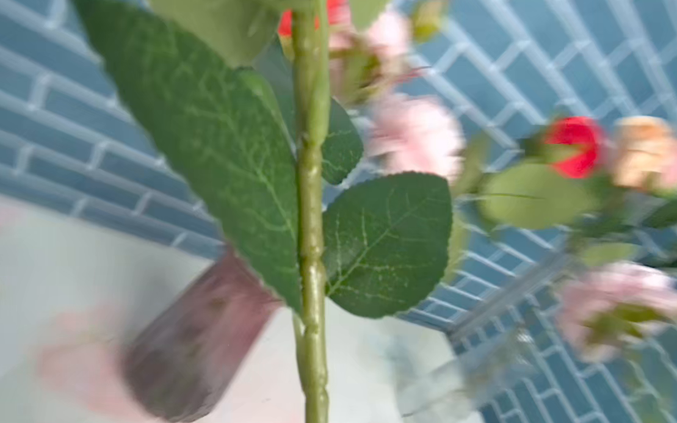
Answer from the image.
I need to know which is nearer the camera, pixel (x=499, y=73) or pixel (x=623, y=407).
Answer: pixel (x=499, y=73)
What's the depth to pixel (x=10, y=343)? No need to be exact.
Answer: 34 cm
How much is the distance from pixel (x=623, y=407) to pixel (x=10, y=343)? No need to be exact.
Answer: 85 cm
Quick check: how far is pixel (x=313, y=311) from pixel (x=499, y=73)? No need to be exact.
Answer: 52 cm
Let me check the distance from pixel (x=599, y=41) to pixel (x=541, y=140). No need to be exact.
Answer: 25 cm
